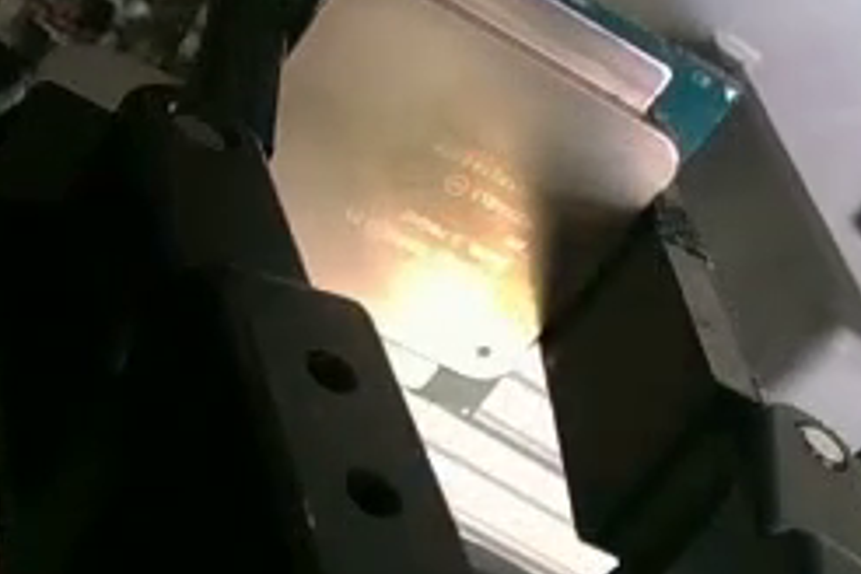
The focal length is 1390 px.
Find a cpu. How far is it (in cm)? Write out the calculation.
Location: (453, 180)
Edge pixels: (291, 52), (617, 243)
Span in the image = sqrt((617 - 291)**2 + (243 - 52)**2) = 378 px
Real span ~ 4.0 cm
Depth = focal length * real span / span in the image = 1390 * 4.0 / 378 = 14.7 cm
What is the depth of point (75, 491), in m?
0.096
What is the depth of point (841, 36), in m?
0.385
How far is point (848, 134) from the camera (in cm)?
40.1
